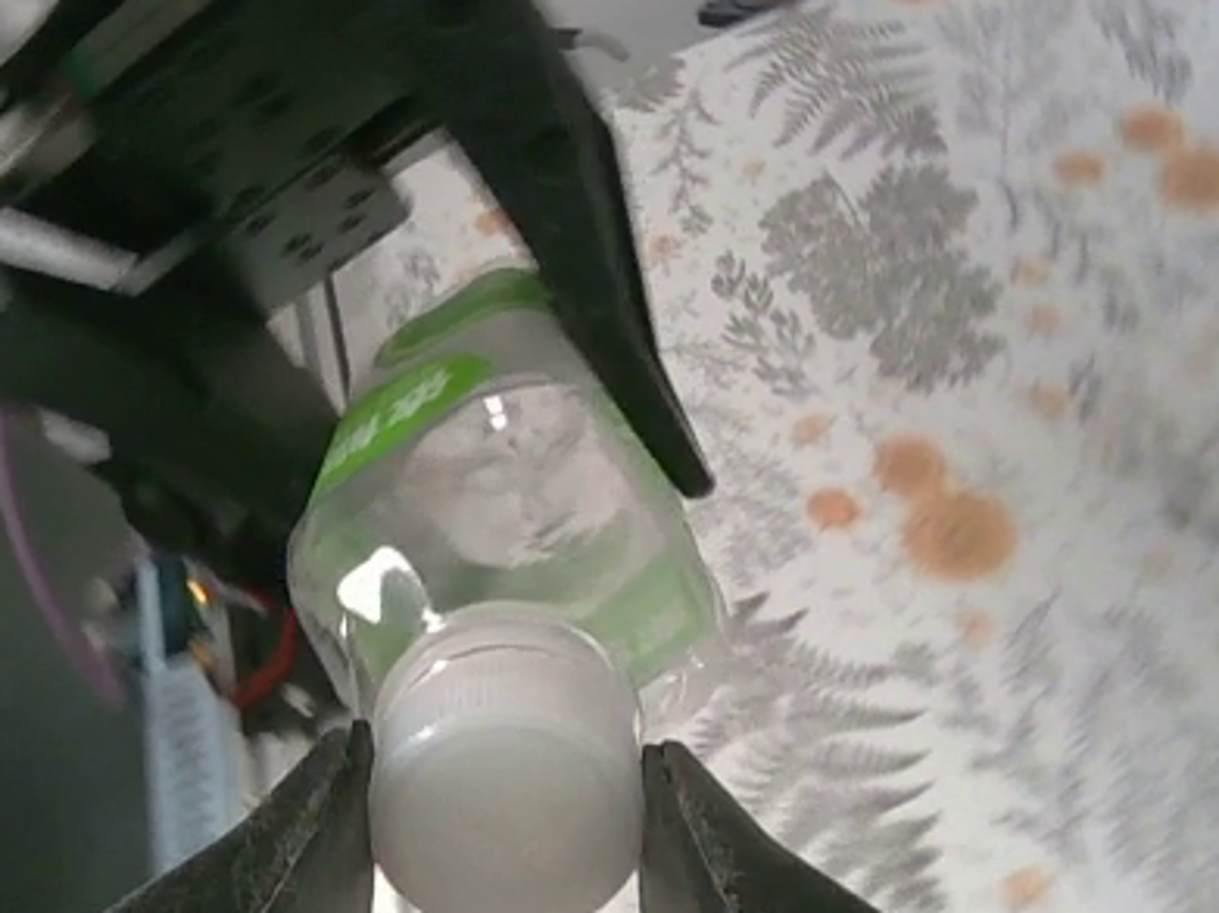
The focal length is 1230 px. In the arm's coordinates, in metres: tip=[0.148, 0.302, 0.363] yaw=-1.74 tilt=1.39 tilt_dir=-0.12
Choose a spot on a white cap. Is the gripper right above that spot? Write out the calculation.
White cap: pixel (506, 780)
Where the gripper would land: (512, 760)
Offset right in the image ≈ 0.003 m
Offset up in the image ≈ -0.008 m
Image right, in the arm's axes = (cos(yaw), sin(yaw)) = (cos(-1.74), sin(-1.74)) = (-0.168, -0.986)
Image up, in the arm's axes = (-sin(yaw), cos(yaw)) = (0.986, -0.168)
Move = offset right · image right + offset up · image up = 0.003 · (-0.168, -0.986) + (-0.008) · (0.986, -0.168) = (-0.008, -0.002) m
Goal = tip + move = (0.148, 0.302) + (-0.008, -0.002) = (0.140, 0.300) m
Distance to move = √((-0.008)² + (-0.002)²) = 0.008 m
Lined up (within 0.02 m)? 0.008 < 0.02, so yes
